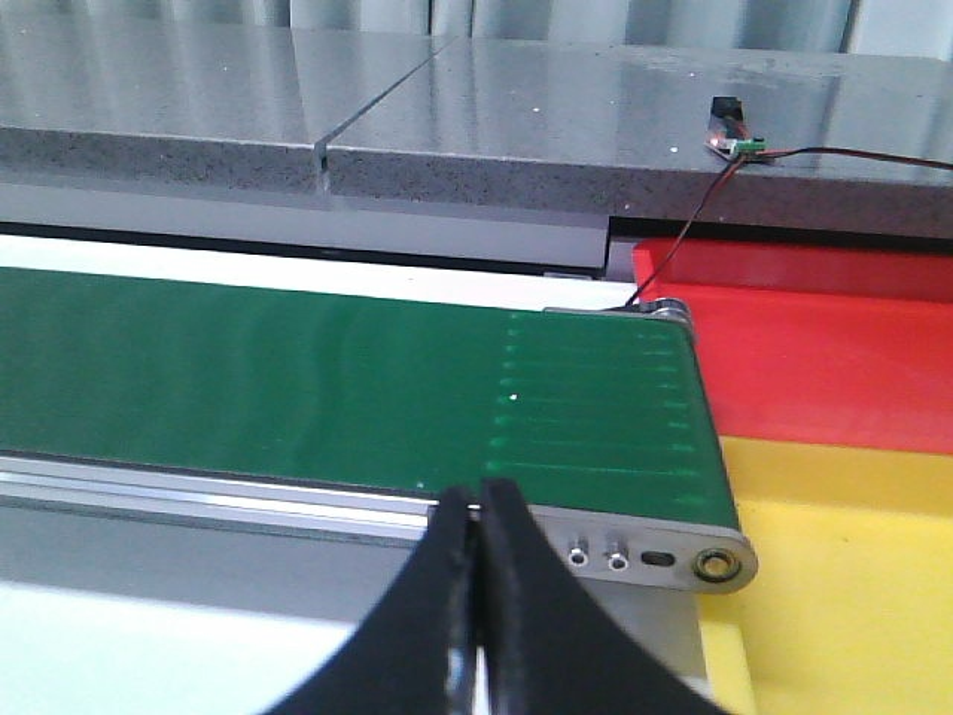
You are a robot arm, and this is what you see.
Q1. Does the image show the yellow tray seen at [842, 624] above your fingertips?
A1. no

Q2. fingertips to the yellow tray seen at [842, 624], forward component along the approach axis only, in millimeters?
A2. 145 millimeters

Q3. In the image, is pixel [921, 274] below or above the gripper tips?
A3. above

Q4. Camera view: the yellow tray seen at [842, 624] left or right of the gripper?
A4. right

